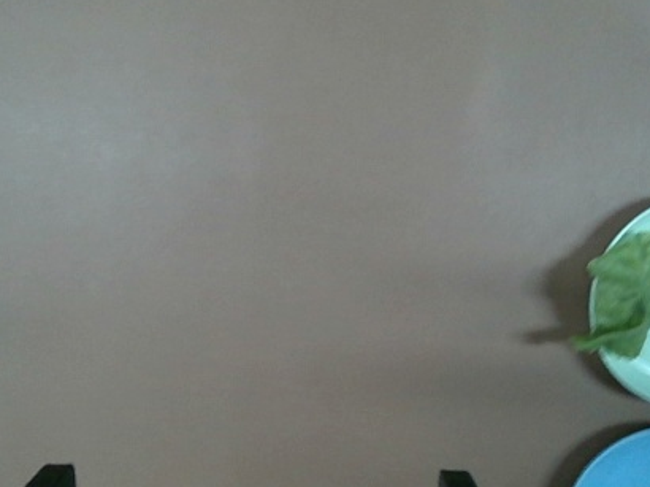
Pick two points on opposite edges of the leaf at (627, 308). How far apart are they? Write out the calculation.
True size ~ 11.5 cm
Opposite edges: (618, 356), (644, 231)
Apparent size = sqrt((644 - 618)**2 + (356 - 231)**2) = 128 px
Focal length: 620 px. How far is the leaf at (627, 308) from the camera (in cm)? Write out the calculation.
Distance from the camera = focal length * true size / apparent size = 620 * 11.5 / 128 = 55.7 cm
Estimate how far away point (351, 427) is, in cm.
58.9
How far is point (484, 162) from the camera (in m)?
0.565
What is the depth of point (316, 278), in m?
0.574
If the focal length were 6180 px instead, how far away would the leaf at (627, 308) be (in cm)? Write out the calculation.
Distance from the camera = focal length * true size / apparent size = 6180 * 11.5 / 128 = 555.2 cm
